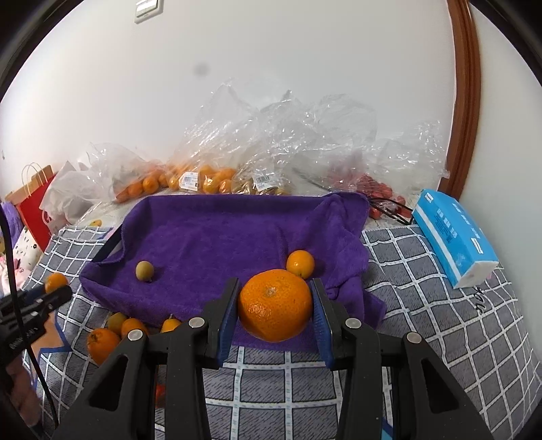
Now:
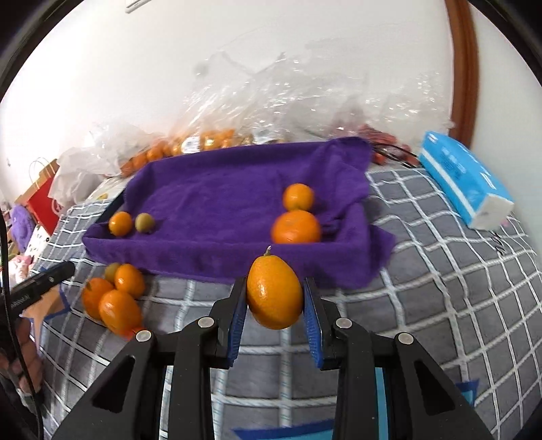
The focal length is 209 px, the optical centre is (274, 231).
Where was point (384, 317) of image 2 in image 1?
hidden
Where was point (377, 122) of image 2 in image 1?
[375, 172]
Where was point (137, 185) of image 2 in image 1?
[134, 223]
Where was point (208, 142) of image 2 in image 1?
[207, 181]
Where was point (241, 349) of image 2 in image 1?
[249, 404]
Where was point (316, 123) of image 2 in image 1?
[318, 174]
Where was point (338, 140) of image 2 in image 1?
[338, 195]
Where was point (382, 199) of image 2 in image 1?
[376, 262]
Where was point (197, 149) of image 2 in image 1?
[195, 186]
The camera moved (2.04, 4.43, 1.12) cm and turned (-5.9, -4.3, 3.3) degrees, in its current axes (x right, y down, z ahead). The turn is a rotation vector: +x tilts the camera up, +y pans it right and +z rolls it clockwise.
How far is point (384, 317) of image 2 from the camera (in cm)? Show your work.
Same point in image 1: hidden, so can't triangulate
Estimated depth ~ 12.7 cm
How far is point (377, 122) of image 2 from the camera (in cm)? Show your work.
Same point in image 1: (375, 172)
Lens distortion: too large to triangulate
Estimated depth ~ 33.1 cm
